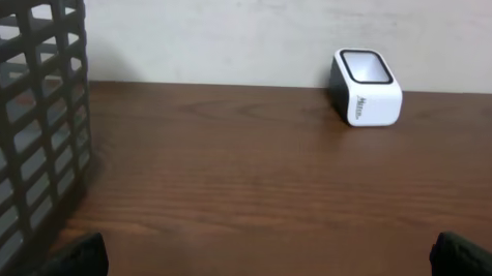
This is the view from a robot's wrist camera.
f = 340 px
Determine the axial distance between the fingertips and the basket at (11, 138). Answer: around 10.7 cm
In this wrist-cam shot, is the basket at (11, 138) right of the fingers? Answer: no
